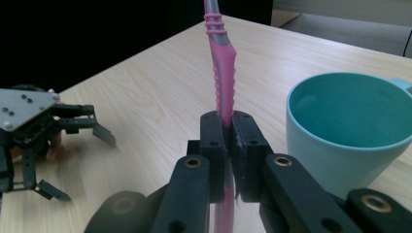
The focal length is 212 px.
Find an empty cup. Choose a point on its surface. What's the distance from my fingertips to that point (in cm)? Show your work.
Where the fingertips would meet: at (222, 128), depth ~ 11.2 cm
Empty cup: at (350, 131), depth ~ 20.9 cm
Forward = object depth - fingertip depth = 20.9 - 11.2 = 9.7 cm
Right of the fingertips ~ 13.5 cm
Down from the fingertips ~ 0.9 cm
Distance = sqrt(forward**2 + right**2 + down**2) = sqrt(9.7**2 + 13.5**2 + 0.9**2) = 16.6 cm
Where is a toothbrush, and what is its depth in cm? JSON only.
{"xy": [222, 83], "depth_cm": 9.5}
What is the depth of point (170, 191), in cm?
5.7
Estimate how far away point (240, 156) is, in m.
0.080
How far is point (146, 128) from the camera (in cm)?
34.6
